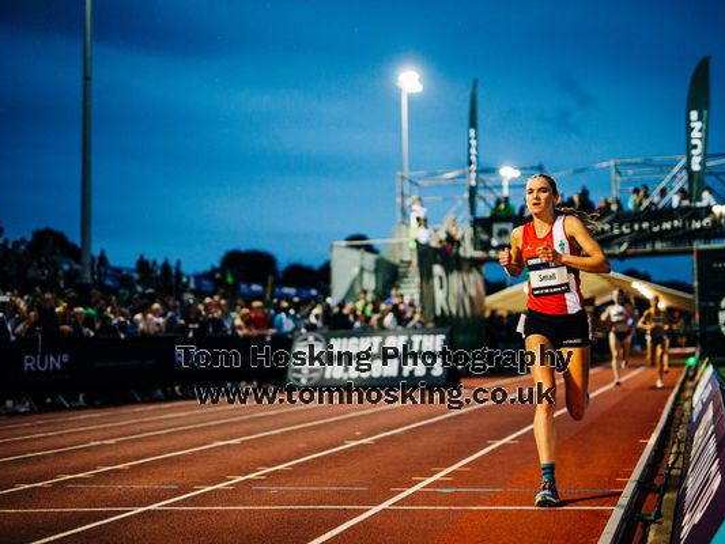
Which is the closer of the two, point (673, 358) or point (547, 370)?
point (547, 370)

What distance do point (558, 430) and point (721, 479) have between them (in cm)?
839

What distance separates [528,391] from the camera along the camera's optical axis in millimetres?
19189

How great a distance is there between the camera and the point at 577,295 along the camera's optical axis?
22.5 ft

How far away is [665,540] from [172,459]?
5837 millimetres

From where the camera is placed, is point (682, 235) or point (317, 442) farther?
point (682, 235)

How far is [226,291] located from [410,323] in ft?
70.2

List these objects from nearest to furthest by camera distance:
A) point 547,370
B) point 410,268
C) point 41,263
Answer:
point 547,370
point 41,263
point 410,268

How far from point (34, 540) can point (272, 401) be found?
12.6m

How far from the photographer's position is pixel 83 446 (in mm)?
11368

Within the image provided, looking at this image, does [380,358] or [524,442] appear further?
[380,358]

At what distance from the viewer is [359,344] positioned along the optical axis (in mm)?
21331

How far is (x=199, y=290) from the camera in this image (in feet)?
133

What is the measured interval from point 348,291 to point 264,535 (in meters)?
22.0

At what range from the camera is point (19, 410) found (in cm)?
1688

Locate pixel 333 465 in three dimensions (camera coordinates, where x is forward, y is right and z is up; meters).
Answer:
(9.35, -0.28, -1.93)

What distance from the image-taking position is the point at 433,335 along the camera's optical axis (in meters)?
21.0

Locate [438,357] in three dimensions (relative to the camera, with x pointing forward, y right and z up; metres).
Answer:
(20.40, 1.66, -1.85)

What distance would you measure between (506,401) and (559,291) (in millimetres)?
10584

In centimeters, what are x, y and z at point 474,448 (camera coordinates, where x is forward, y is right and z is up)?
(1052, 125, -198)

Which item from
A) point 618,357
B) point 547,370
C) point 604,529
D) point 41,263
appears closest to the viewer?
point 604,529

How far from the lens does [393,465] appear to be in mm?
9270

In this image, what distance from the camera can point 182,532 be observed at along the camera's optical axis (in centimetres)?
620
